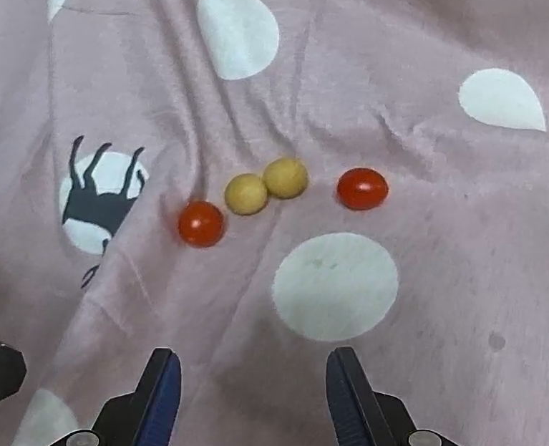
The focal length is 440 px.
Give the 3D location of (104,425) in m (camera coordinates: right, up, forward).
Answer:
(-0.036, -0.043, 0.082)

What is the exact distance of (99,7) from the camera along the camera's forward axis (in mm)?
290

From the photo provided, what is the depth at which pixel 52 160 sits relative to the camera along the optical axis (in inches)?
11.72

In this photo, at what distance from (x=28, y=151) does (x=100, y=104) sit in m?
0.080

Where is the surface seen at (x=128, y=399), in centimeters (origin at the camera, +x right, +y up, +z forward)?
(-3.3, -4.0, 9.1)

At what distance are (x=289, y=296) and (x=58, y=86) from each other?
0.225 metres

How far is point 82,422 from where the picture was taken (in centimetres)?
18.5

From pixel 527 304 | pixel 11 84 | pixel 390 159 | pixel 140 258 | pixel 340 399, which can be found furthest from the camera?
pixel 11 84

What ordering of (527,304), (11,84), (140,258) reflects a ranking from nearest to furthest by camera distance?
(527,304)
(140,258)
(11,84)

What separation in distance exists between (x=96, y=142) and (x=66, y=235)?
2.65 inches

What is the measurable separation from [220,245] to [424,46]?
0.201 meters

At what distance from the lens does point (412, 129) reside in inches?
10.29

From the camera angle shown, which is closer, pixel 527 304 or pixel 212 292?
pixel 527 304

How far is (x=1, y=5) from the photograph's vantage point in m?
0.343

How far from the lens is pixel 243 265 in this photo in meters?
0.257

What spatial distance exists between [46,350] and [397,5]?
32.9 centimetres

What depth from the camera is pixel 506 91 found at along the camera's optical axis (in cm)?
27.7

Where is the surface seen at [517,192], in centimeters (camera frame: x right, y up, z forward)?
(14.8, 2.0, 24.0)

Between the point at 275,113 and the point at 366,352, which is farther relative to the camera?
the point at 275,113

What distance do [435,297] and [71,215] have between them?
234mm

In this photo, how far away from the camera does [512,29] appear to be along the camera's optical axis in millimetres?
260

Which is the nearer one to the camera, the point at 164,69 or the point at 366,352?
the point at 366,352

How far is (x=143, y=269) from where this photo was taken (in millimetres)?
239
